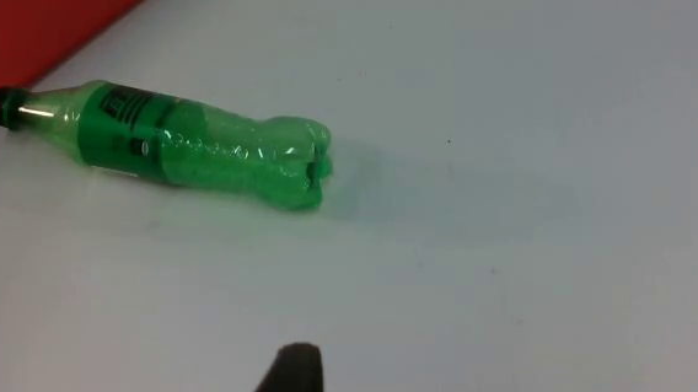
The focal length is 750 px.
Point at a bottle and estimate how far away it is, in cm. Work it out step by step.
Pixel: (150, 135)
Edges: (152, 178), (168, 96)
Apparent span = √((168 - 152)² + (178 - 96)²) = 84 px
Real span ≈ 5.4 cm
Distance = focal length · real span / apparent span = 750 · 5.4 / 84 = 48.2 cm
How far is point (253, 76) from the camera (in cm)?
58.1
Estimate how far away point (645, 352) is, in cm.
41.7
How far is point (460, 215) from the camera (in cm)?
48.4
